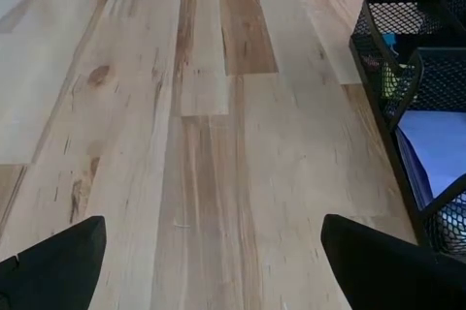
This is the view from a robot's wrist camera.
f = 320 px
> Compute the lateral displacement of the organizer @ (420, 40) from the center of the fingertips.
18 centimetres right
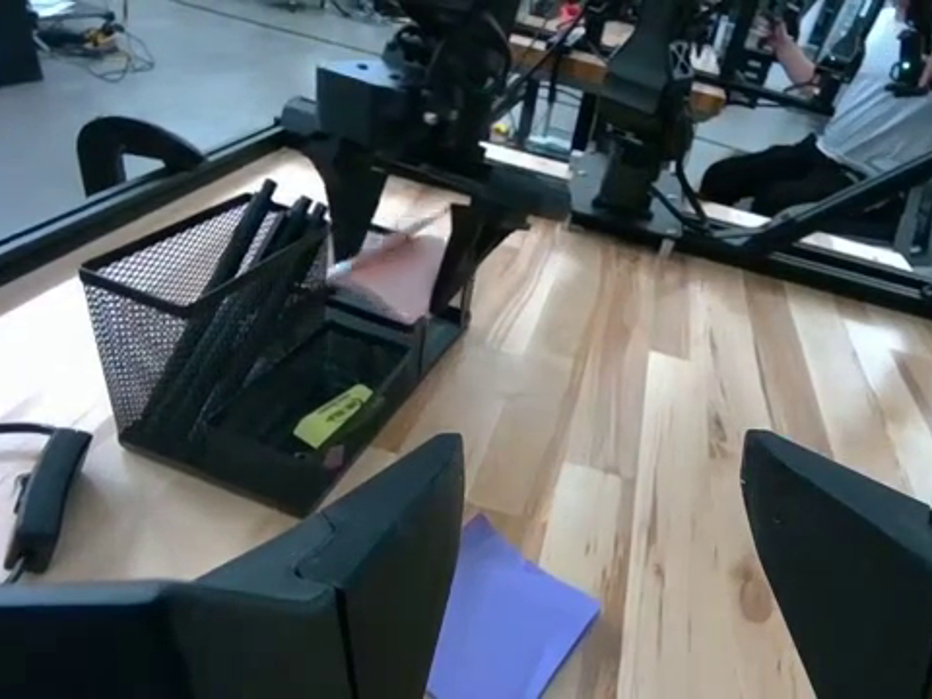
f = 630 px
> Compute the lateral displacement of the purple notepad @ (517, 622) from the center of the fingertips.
3 centimetres left
